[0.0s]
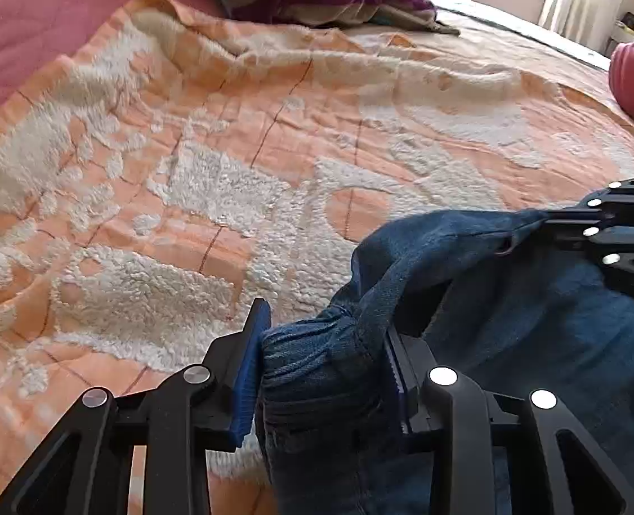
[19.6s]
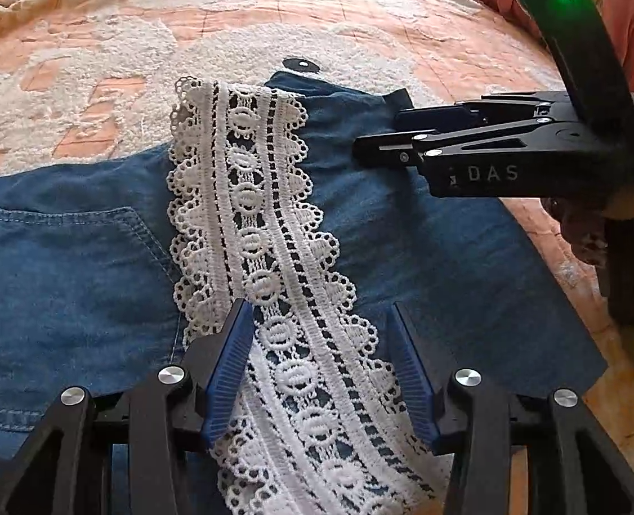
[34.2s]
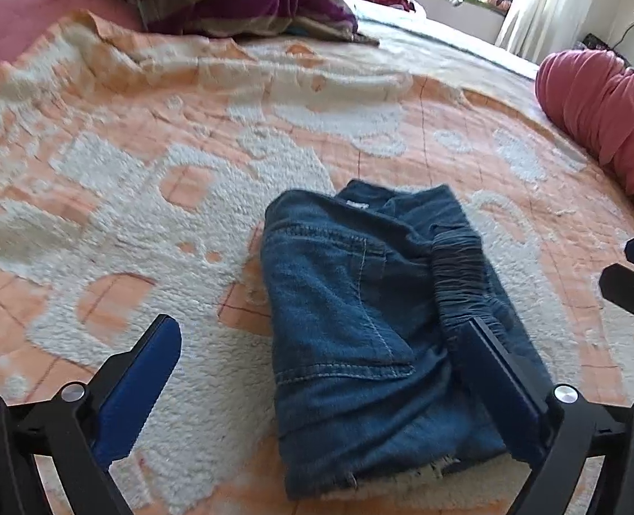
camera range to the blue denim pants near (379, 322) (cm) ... 18.9
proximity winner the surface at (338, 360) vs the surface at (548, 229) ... surface at (338, 360)
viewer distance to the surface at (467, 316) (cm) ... 17.3
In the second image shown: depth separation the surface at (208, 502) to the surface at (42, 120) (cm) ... 9.4
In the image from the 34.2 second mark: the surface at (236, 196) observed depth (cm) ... 28.2
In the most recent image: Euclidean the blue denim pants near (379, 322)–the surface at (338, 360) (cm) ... 4.4
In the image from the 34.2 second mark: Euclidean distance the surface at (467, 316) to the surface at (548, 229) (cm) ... 28.2
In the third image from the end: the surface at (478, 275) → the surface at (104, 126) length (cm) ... 29.7
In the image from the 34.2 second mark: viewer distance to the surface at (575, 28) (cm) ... 178.6
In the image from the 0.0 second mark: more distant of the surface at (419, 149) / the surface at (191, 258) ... surface at (419, 149)
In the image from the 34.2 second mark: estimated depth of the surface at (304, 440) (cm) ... 13.2
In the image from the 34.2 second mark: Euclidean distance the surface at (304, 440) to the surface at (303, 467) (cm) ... 1.2
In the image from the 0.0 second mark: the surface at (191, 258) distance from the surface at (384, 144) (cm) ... 19.5
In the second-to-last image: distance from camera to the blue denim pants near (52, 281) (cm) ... 11.2
